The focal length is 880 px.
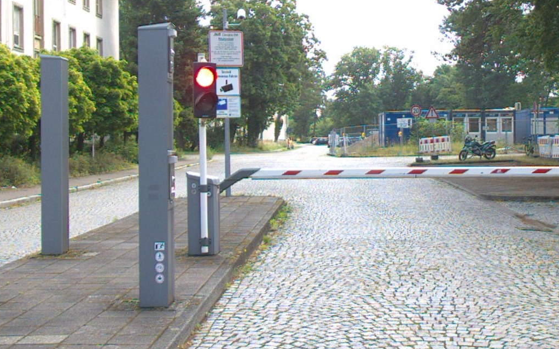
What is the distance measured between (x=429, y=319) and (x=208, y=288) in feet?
6.80

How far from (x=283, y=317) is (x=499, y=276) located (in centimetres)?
298

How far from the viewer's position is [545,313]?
7456mm

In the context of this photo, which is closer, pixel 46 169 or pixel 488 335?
pixel 488 335

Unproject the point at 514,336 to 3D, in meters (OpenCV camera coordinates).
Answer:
(1.75, 1.15, 6.53)

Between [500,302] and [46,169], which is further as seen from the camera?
[46,169]

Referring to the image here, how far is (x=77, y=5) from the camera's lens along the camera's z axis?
178 feet

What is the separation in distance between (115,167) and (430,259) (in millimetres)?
32580

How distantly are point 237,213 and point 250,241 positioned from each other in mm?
4232

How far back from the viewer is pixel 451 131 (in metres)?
56.9

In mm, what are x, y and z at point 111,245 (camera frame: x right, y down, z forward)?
(-2074, 832, 11218)

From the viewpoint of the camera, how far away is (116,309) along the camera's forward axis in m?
7.14

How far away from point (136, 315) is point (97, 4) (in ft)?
180

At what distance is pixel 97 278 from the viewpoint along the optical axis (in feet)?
28.8

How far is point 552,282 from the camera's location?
29.0 ft

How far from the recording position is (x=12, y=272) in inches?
366

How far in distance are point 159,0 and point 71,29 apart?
8782mm

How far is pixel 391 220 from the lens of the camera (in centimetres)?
1600

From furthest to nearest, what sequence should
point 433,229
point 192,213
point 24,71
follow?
point 24,71
point 433,229
point 192,213

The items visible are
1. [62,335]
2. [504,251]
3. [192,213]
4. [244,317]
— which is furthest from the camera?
[504,251]

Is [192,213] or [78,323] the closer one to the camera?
[78,323]

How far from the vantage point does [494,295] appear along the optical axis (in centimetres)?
814

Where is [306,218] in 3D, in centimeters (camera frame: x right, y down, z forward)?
(49, 77, 1621)
